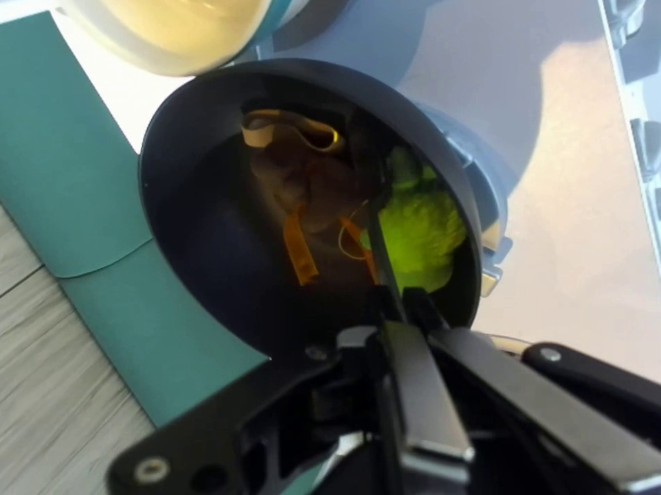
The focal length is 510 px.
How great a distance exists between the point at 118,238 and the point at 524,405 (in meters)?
1.400

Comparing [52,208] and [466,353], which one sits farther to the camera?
[52,208]

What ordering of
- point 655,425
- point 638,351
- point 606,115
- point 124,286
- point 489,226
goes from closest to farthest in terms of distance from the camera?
point 655,425
point 606,115
point 489,226
point 638,351
point 124,286

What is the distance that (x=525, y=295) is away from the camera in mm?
300

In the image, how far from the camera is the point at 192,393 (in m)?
1.601

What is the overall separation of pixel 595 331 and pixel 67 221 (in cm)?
130.7

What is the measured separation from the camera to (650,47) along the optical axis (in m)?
0.304

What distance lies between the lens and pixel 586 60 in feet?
0.720

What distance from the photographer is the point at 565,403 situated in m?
0.097

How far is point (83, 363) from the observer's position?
1520 mm

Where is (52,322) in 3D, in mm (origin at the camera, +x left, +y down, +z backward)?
(813, 219, -1439)

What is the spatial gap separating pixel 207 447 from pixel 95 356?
167.5 centimetres

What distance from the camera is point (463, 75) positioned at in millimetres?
245

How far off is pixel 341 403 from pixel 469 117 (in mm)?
182

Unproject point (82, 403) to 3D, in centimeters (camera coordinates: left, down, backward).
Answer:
(76.2, 48.2, -151.8)

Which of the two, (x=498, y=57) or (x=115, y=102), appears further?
(x=115, y=102)

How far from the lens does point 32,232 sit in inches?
52.26

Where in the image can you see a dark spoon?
(375, 221)
